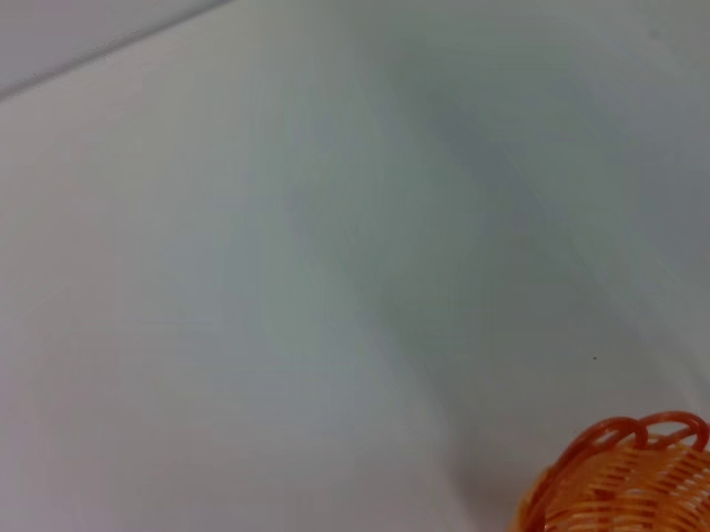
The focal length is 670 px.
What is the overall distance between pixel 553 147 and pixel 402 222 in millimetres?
106

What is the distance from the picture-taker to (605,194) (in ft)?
1.295

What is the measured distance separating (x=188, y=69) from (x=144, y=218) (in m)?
0.099

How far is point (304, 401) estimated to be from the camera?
13.14 inches

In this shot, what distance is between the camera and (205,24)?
409 millimetres

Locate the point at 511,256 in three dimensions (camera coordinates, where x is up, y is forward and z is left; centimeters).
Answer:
(0.7, 37.5, -9.1)

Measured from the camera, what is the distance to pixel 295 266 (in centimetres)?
36.0

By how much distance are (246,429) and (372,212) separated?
136 millimetres

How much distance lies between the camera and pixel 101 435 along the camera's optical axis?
0.319 m

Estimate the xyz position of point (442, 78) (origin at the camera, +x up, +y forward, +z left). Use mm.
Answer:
(117, 415, -58)

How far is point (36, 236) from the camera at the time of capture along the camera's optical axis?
0.352m

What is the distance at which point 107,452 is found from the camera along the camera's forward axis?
0.316 meters

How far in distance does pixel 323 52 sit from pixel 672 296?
9.68 inches

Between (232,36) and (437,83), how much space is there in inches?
5.01

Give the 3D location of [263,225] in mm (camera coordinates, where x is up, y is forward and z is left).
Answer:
(24, 367, 46)

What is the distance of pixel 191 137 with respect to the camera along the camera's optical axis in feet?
1.255

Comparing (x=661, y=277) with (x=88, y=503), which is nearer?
(x=88, y=503)

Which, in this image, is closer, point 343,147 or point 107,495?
point 107,495

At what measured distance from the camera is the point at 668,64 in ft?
1.424

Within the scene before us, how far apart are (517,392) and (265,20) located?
0.869ft

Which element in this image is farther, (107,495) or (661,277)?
(661,277)
